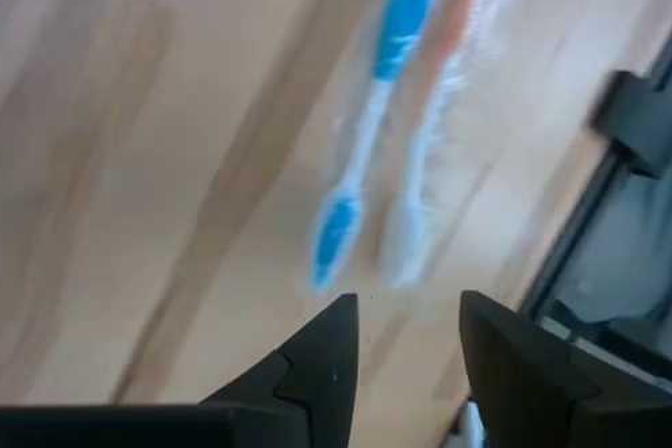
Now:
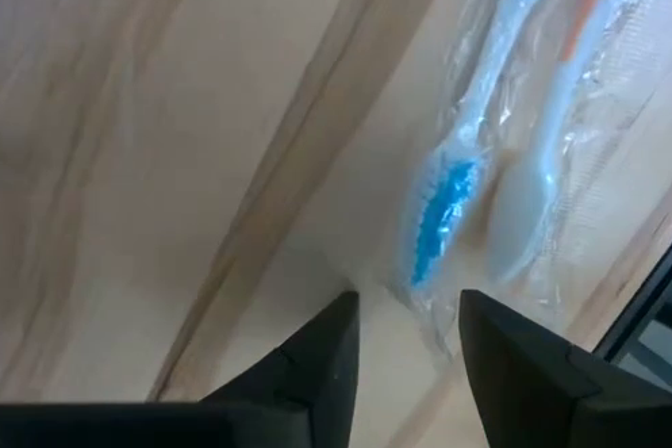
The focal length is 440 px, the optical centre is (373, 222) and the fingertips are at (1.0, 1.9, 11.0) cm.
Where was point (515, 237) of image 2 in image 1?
[399, 255]
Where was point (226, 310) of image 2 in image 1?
[182, 311]
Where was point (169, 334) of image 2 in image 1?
[134, 332]
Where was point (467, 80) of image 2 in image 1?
[349, 145]
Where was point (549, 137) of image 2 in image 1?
[414, 182]
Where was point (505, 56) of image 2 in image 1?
[373, 128]
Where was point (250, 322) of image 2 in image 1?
[204, 320]
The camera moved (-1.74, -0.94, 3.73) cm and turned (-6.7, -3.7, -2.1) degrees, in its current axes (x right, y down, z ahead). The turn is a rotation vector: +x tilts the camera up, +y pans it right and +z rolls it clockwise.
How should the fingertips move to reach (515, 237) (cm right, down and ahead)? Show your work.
In image 1: (399, 255)
Lens distortion: small
Without the rotation = (399, 255) rotated by (6.7, 3.7, 2.1) degrees = (427, 205)
Shift in x = 427 − 515 = -88 px
Pixels from centre = 427 − 373 = 54 px
Depth = (focal length × move right − pixels from centre × move ahead) / shift = (440 × (-1.74) − 54 × 3.73) / (-88) = (-765.6 − 201.42) / (-88) = -967.02 / (-88) = 11.0 cm
Right of the camera = (x − centre x) × depth / focal length = (515 − 373) × 11.0 / 440 = 3.5 cm
Down from the camera = (y − centre y) × depth / focal length = (237 − 222) × 11.0 / 440 = 0.4 cm
Offset = (right, down, depth) − fingertips = (3.5, 0.4, 11.0) − (1.0, 1.9, 11.0) = (2.5, -1.5, 0.0) cm
Between the fingers? maybe
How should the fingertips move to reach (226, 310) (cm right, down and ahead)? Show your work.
In image 1: (182, 311)
Lens distortion: small
Without the rotation = (182, 311) rotated by (6.7, 3.7, 2.1) degrees = (215, 251)
Shift in y = 251 − 310 = -59 px
Pixels from centre = 251 − 222 = 29 px
Depth = (focal length × move down − pixels from centre × move ahead) / shift = (440 × (-0.94) − 29 × 3.73) / (-59) = (-413.6 − 108.17) / (-59) = -521.77 / (-59) = 8.8 cm
Right of the camera = (x − centre x) × depth / focal length = (226 − 373) × 8.8 / 440 = -2.9 cm
Down from the camera = (y − centre y) × depth / focal length = (310 − 222) × 8.8 / 440 = 1.8 cm
Offset = (right, down, depth) − fingertips = (-2.9, 1.8, 8.8) − (1.0, 1.9, 11.0) = (-3.9, -0.1, -2.2) cm
Between the fingers? maybe
